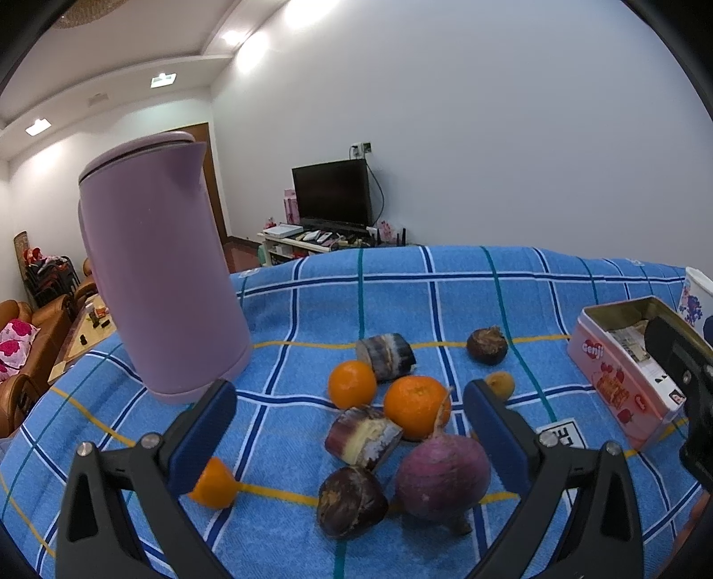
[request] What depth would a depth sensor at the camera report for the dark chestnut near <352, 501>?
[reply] I'd say 11.0 centimetres.
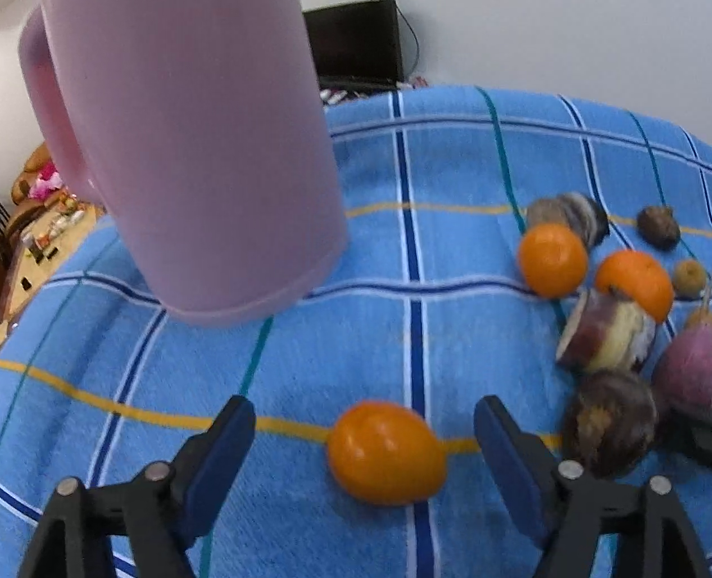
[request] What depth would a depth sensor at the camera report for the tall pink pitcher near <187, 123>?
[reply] I'd say 11.1 centimetres.
